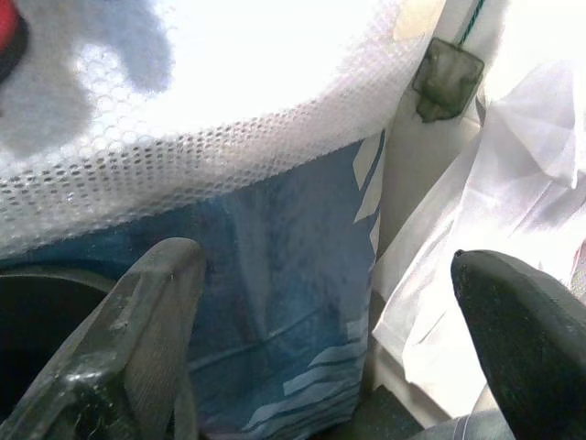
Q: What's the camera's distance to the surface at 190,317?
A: approximately 9 centimeters
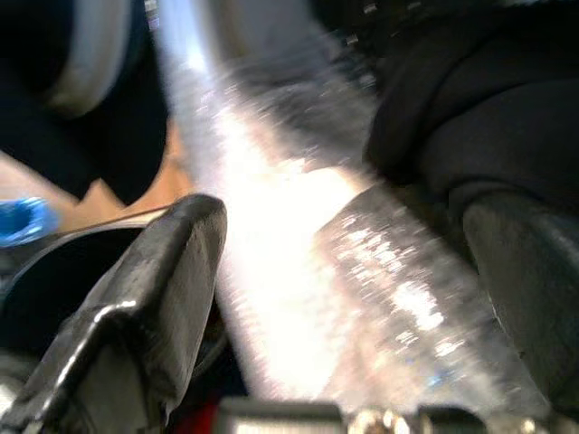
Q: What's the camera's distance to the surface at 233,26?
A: approximately 23 centimeters
